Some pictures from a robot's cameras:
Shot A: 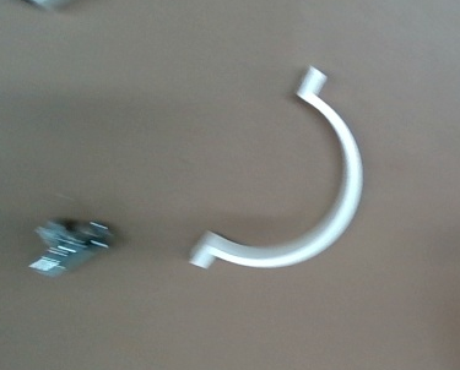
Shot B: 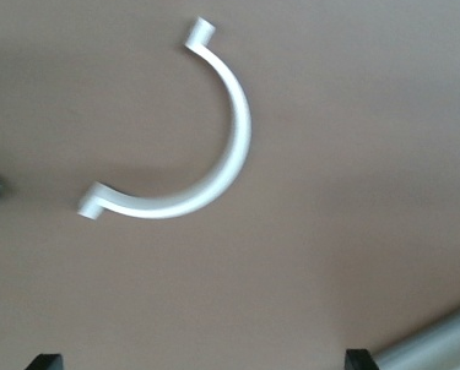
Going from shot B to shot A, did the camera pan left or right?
left

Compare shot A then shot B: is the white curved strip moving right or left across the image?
left

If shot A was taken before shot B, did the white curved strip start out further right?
yes

